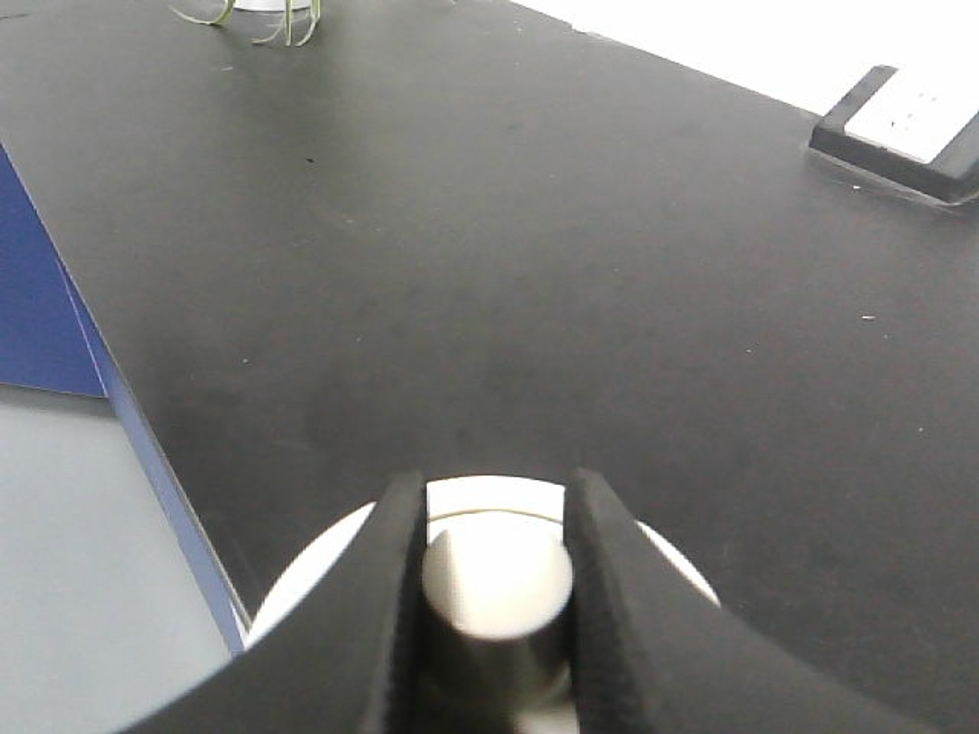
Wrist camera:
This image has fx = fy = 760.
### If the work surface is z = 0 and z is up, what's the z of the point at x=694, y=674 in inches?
About 9.2 inches.

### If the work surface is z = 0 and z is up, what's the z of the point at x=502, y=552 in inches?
About 8.1 inches.

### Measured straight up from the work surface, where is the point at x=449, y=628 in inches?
About 8.2 inches.

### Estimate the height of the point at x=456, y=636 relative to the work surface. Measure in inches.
About 8.1 inches.

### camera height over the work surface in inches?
About 11.8 inches.

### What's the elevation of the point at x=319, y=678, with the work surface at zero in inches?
About 9.2 inches.

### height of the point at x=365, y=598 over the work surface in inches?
About 8.8 inches.

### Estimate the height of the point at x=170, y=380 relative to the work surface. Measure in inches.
About 0.0 inches.

